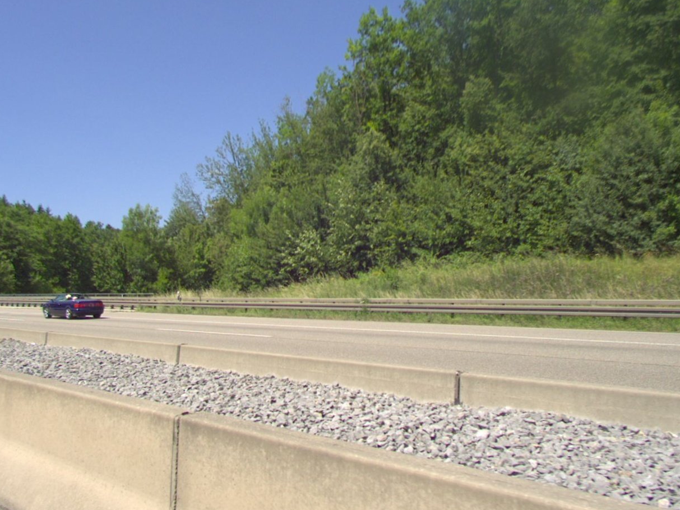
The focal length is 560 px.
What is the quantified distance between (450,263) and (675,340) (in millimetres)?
16210

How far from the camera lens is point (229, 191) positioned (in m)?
57.8

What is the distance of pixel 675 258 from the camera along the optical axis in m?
23.3

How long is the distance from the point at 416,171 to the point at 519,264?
1516 cm

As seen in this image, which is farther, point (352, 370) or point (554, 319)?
point (554, 319)

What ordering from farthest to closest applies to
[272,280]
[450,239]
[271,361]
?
[272,280] → [450,239] → [271,361]

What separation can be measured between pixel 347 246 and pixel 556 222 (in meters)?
11.5

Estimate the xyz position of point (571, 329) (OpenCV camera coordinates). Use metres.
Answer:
(7.46, 2.36, 18.60)

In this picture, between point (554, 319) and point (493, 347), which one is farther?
point (554, 319)

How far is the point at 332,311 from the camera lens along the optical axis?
25.7 meters

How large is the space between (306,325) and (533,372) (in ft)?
43.1

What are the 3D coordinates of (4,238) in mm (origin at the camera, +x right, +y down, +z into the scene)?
(-45523, -2224, 72950)

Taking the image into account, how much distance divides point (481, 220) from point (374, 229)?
21.2 ft

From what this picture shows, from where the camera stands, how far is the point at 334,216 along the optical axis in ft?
113

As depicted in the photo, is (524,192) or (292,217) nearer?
(524,192)

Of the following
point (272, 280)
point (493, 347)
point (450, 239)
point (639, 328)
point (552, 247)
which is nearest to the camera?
point (493, 347)

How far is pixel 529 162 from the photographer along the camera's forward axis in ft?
97.4

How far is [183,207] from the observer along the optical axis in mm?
67596

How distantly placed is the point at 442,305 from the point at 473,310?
1.34m

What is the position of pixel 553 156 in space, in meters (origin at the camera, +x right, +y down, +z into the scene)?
(10.63, -4.76, 29.20)

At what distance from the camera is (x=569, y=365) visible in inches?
392

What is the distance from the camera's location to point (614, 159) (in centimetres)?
2548

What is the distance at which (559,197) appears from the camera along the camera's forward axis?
27.2 m
